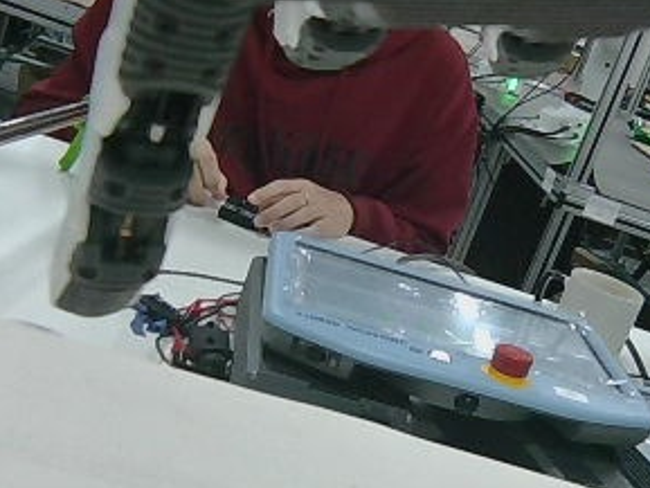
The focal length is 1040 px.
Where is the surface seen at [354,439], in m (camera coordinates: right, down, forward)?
(0.017, 0.112, 0.593)

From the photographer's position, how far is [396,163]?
1.438 metres

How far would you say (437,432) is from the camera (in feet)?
2.284

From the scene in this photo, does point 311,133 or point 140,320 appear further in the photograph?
point 311,133

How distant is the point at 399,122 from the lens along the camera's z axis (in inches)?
56.09

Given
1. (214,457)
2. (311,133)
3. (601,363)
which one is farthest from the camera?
(311,133)

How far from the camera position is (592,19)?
94mm

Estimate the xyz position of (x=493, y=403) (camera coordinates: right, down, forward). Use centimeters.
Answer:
(11.7, 11.1, 71.2)

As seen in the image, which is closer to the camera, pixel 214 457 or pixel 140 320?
pixel 214 457

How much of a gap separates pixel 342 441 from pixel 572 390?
0.226m

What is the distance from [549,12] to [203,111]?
5.9 centimetres

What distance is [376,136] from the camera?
1427mm

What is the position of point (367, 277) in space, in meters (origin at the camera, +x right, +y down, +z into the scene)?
(0.035, 0.027, 0.837)

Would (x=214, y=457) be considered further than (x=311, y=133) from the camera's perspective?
No

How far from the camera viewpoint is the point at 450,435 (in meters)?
0.698

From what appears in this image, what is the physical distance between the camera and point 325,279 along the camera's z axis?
79.7 centimetres

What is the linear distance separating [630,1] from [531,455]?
25.49 inches

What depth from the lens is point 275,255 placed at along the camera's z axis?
824mm

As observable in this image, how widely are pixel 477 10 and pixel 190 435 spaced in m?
0.467

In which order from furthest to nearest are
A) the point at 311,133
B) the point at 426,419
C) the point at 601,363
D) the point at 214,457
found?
the point at 311,133 > the point at 601,363 > the point at 426,419 > the point at 214,457

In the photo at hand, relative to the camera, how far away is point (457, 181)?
1.464m

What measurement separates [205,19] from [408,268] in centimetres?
77.9

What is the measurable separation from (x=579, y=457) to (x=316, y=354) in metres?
0.203
